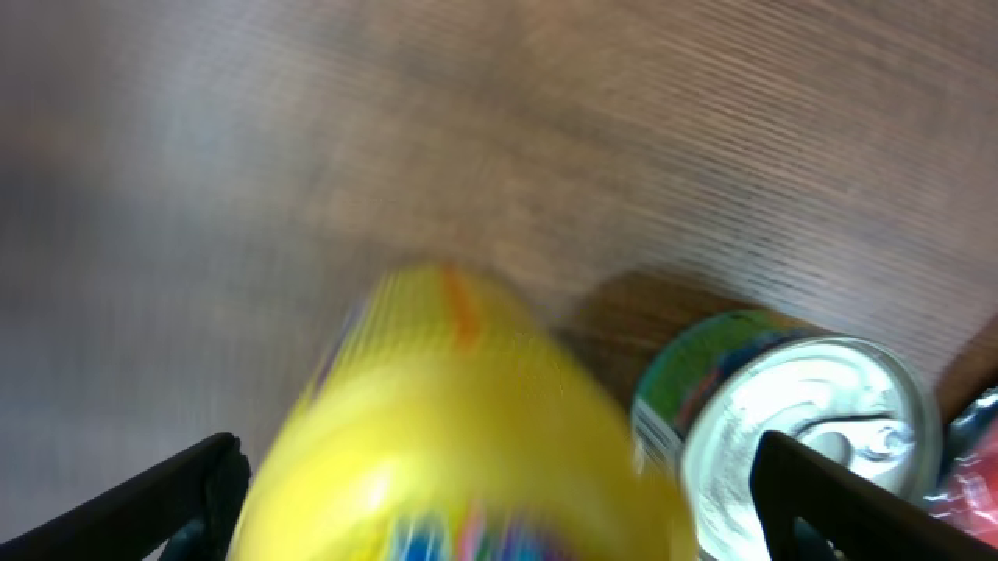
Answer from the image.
end effector to the can at (x=757, y=374) axial = 34 millimetres
lateral gap to the can at (x=757, y=374) = Right by 66 millimetres
